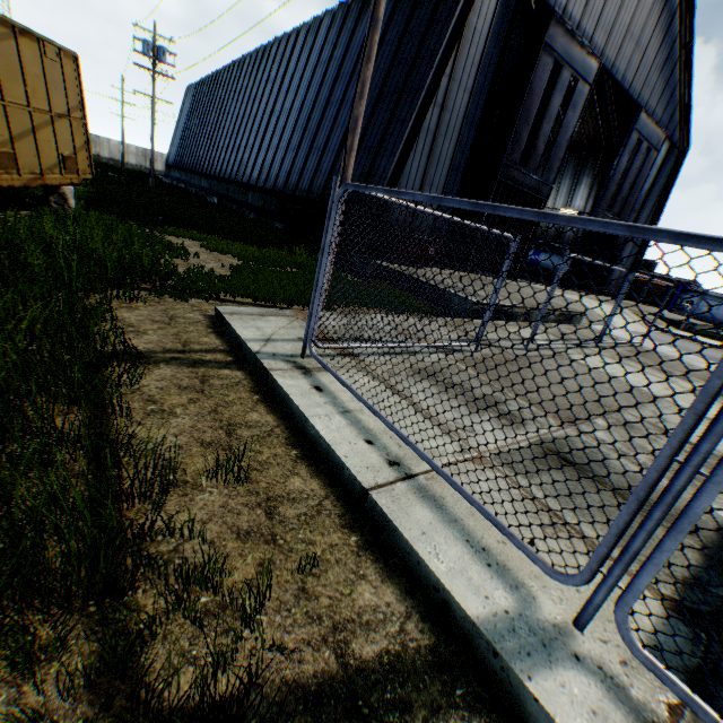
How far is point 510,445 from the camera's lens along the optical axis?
3.96 meters

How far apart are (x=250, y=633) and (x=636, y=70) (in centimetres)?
2844

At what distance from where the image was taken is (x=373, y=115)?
1481 centimetres

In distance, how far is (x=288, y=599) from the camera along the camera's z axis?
81.4 inches

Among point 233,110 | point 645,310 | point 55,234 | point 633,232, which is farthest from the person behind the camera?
point 233,110

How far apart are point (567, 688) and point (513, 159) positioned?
19.5 m

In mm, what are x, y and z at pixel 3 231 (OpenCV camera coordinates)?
(-5780, -2109, 5844)

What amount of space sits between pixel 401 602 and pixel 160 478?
5.76 ft

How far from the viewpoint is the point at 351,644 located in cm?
193

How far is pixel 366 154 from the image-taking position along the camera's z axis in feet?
48.3

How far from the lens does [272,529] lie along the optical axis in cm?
247

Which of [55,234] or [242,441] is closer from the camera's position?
[242,441]

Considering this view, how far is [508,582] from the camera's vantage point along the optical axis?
2.31 meters

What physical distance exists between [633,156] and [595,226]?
28.4m

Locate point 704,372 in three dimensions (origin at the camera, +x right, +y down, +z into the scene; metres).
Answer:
(10.36, 0.32, 10.92)

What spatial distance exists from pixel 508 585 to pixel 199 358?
3.97m

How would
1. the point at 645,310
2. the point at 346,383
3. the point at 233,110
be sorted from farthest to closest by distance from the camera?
1. the point at 233,110
2. the point at 645,310
3. the point at 346,383

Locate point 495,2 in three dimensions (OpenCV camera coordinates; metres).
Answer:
(4.85, -12.98, 13.09)

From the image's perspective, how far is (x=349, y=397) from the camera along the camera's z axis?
4.12m

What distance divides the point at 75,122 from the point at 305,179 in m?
9.67

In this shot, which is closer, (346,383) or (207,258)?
(346,383)

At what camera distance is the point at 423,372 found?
539 centimetres

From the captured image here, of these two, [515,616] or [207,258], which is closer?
[515,616]
